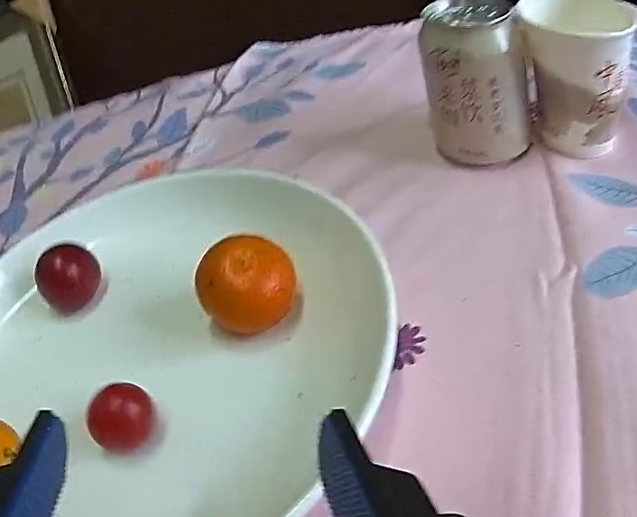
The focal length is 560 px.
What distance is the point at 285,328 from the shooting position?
25.6cm

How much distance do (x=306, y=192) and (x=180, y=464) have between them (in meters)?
0.148

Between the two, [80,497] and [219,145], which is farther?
[219,145]

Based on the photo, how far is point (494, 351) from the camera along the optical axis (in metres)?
0.229

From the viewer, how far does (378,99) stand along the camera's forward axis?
1.342ft

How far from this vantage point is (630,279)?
0.760 feet

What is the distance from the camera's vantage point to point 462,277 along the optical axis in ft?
0.868

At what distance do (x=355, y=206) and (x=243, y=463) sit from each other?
168mm

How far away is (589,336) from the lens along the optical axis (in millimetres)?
219

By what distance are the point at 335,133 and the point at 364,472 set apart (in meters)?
0.316

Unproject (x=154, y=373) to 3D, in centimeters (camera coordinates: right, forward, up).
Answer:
(-7.7, 25.2, -5.5)

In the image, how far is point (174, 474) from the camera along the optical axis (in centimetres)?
20.8

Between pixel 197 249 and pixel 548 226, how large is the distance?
0.635 ft

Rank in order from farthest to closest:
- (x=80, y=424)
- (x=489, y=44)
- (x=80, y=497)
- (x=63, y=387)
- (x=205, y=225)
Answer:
(x=205, y=225) > (x=489, y=44) > (x=63, y=387) > (x=80, y=424) > (x=80, y=497)

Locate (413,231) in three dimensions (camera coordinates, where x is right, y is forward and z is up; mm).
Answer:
(51, 297, 15)

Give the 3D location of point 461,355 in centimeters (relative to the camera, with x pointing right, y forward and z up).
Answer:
(6.2, 23.2, -4.0)

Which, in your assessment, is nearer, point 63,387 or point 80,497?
point 80,497

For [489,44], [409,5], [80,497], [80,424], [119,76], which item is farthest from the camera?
[119,76]

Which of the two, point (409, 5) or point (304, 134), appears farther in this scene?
point (409, 5)

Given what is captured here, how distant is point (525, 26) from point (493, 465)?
22.4 centimetres

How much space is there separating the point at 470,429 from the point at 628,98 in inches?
10.37

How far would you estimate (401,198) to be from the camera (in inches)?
12.59

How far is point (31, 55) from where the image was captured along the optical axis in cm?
101.1
